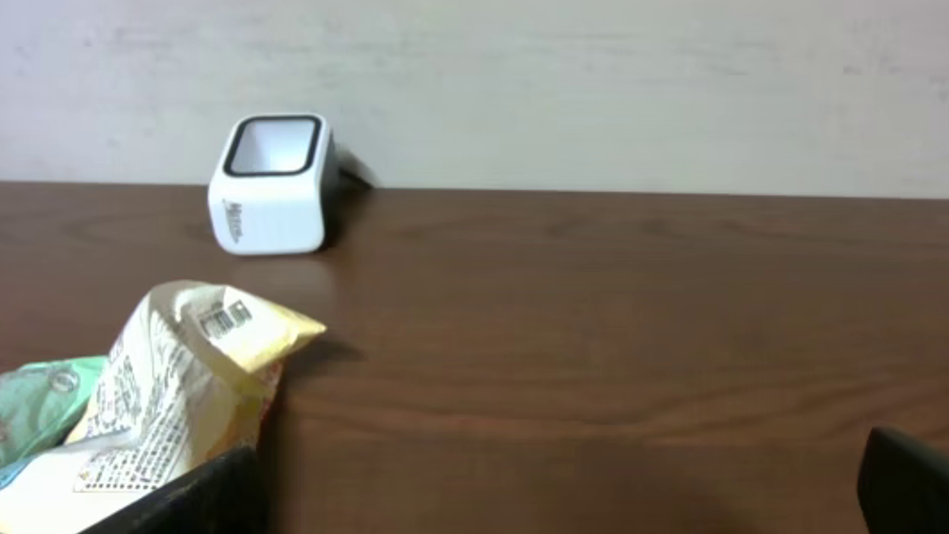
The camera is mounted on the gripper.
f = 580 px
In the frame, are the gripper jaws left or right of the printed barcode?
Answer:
right
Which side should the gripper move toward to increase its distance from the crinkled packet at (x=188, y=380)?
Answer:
right
